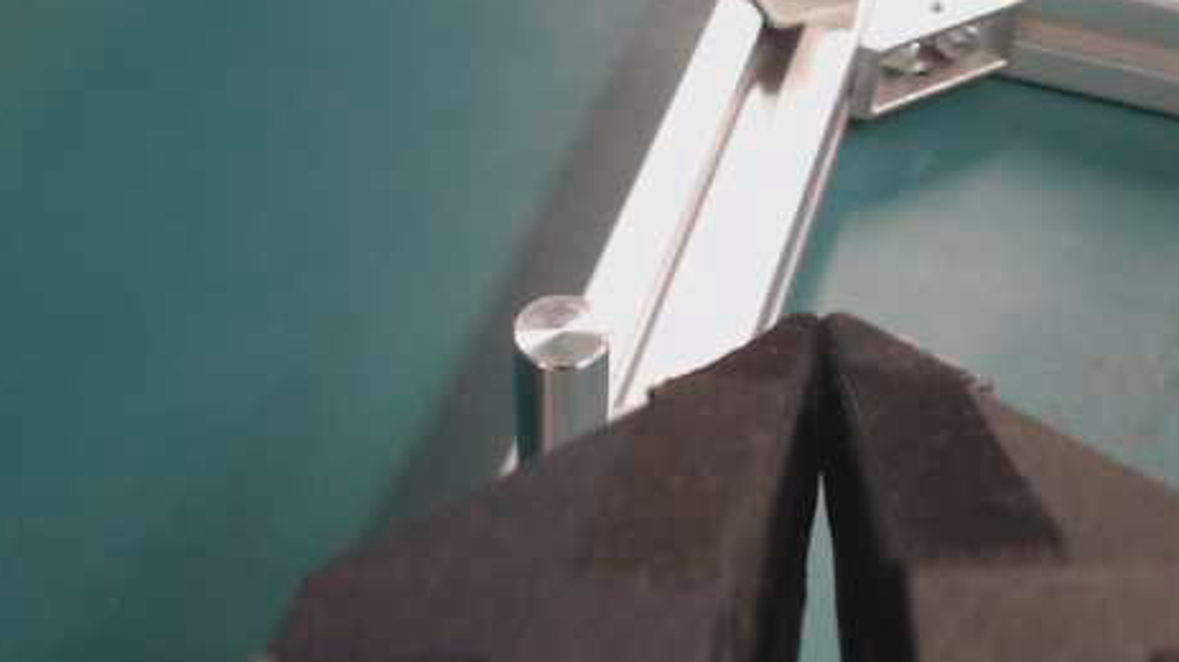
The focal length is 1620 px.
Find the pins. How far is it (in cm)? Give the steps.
Location: (556, 370)
Endpoints: (513, 379), (607, 379)
Size in the image = 607 − 513 = 94 px
Actual size ≈ 1.1 cm
Depth = focal length × actual size / size in the image = 1620 × 1.1 / 94 = 19.0 cm
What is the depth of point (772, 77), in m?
0.332
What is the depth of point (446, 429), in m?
0.289
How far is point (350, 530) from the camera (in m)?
0.273
